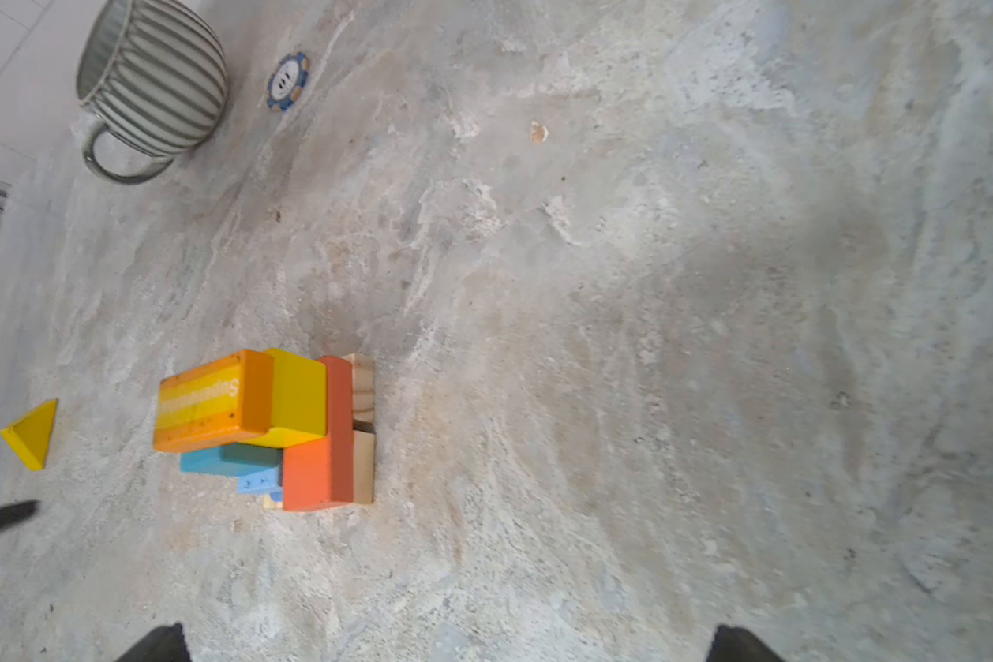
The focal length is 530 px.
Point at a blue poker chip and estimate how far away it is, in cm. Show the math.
Position in the image: (284, 90)
Edge pixels: (273, 110), (303, 53)
Span in the image = sqrt((303 - 273)^2 + (110 - 53)^2) = 64 px
Physical span: about 4.1 cm
Distance = focal length * physical span / span in the image = 530 * 4.1 / 64 = 34.0 cm
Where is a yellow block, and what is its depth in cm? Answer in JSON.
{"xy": [26, 435], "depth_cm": 44.9}
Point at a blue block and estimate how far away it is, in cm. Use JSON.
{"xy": [237, 458], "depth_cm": 22.2}
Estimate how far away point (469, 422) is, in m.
0.220
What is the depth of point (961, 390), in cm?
13.6
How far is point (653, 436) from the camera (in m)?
0.177
